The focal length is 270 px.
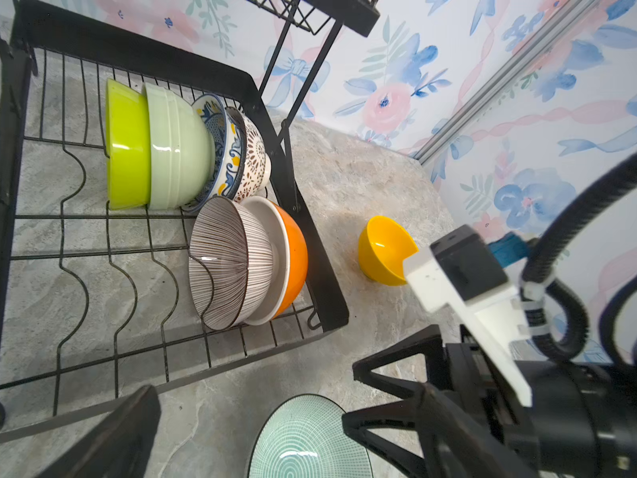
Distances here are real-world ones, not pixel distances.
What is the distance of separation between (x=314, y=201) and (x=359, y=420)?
324 mm

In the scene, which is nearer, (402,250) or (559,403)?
(559,403)

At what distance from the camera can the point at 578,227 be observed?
130mm

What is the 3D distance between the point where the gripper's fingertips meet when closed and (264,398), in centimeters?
19.2

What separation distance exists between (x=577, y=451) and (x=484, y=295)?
0.085m

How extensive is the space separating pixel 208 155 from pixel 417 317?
1.250 ft

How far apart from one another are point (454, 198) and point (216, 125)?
69.3 cm

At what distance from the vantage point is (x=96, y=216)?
0.801 ft

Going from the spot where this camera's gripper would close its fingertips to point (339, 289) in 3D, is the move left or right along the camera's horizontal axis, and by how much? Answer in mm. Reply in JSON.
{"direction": "right", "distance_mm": 31}

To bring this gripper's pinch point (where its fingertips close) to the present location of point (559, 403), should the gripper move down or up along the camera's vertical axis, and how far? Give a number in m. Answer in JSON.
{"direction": "down", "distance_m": 0.032}

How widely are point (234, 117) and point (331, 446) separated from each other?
31.9 cm

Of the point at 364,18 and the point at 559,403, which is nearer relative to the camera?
the point at 559,403

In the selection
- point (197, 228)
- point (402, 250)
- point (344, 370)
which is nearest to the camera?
point (197, 228)

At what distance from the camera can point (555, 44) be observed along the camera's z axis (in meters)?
0.646

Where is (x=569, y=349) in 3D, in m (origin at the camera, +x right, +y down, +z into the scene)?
(0.143, 0.059, 0.170)

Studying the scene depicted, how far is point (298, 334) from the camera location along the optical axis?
31.0 centimetres

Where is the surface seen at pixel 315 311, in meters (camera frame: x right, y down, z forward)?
(-0.005, 0.081, 0.320)

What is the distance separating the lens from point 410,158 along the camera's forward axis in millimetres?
779

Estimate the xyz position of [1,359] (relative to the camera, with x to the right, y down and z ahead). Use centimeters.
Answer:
(-22.7, 8.1, 16.5)

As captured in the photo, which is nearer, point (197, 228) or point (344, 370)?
point (197, 228)

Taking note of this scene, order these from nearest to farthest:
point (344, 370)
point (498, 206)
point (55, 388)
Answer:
point (55, 388)
point (344, 370)
point (498, 206)

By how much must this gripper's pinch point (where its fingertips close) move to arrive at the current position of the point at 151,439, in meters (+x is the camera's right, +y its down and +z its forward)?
(-0.045, 0.011, -0.011)

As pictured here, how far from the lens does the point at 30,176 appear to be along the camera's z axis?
0.230m

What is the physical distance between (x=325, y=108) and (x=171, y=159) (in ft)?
1.567

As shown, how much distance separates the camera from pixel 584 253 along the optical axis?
58.7 centimetres

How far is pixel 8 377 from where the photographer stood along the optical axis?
164 mm

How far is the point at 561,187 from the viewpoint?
62.1 cm
